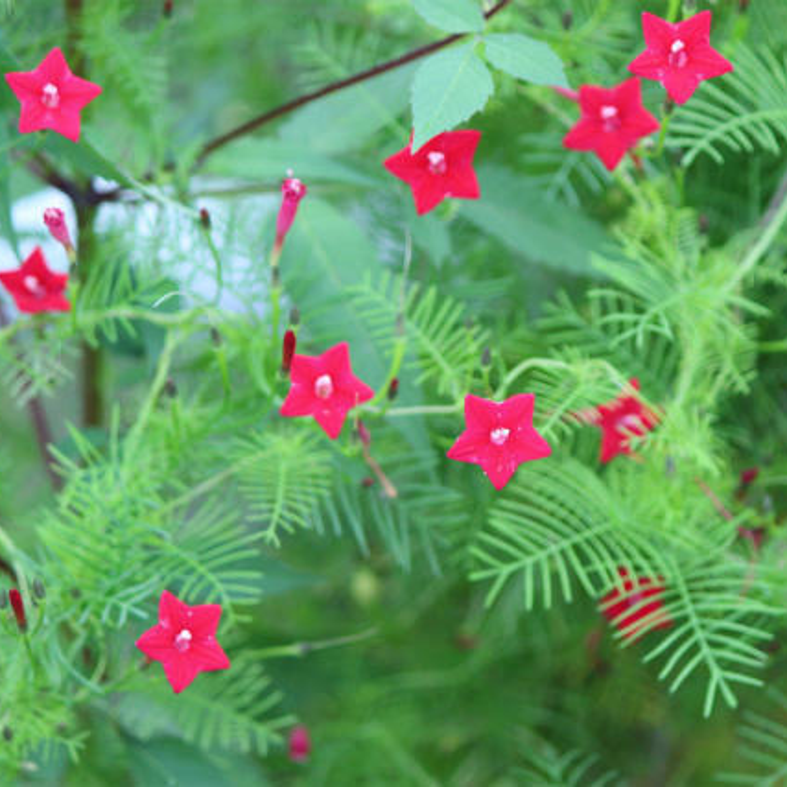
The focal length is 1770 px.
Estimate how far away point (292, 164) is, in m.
0.434
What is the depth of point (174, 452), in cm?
40.0
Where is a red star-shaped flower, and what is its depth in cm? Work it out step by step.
Pixel: (185, 640)
Endpoints: (166, 590), (192, 681)
Apparent size = √((192 - 166)² + (681 - 590)²) = 95 px
True size ≈ 1.9 cm
Depth = focal length × true size / apparent size = 1770 × 1.9 / 95 = 35.4 cm
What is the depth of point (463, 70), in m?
0.346
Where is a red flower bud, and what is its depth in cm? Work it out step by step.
Pixel: (288, 205)
Endpoints: (279, 246), (292, 172)
Apparent size = √((292 - 279)² + (246 - 172)²) = 75 px
True size ≈ 1.5 cm
Depth = focal length × true size / apparent size = 1770 × 1.5 / 75 = 35.4 cm
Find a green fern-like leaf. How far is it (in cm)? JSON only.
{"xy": [760, 113], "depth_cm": 39.7}
